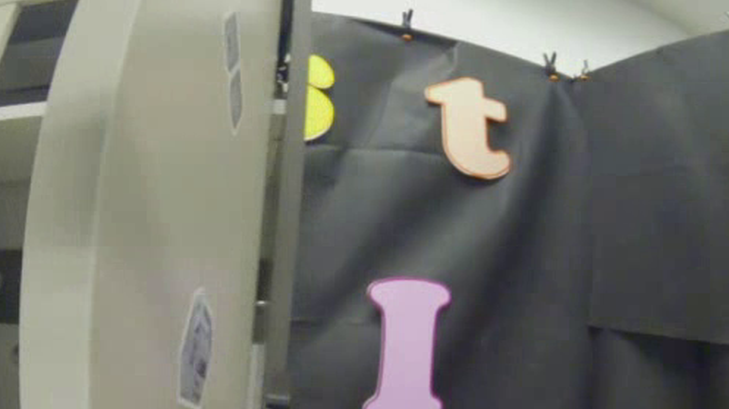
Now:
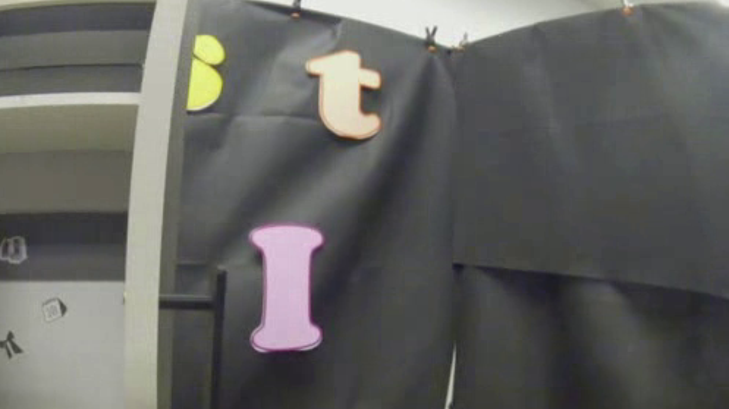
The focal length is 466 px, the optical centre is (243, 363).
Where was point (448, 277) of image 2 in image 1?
[582, 342]
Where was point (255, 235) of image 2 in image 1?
[374, 289]
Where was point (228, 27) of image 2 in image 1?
[335, 47]
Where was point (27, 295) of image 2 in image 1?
hidden
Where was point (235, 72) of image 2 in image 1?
[347, 99]
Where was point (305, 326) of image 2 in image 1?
[426, 396]
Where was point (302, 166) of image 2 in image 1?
[427, 209]
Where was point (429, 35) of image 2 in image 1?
[548, 62]
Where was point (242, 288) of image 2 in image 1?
[355, 349]
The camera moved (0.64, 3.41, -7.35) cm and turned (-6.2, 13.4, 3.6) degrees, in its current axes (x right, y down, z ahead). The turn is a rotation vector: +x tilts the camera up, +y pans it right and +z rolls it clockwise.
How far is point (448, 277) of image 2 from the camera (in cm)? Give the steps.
Same point in image 1: (582, 342)
Lens distortion: too large to triangulate
Depth by eye: about 73.9 cm
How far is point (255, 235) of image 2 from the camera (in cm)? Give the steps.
Same point in image 1: (374, 289)
Lens distortion: too large to triangulate
Depth by eye: about 62.4 cm
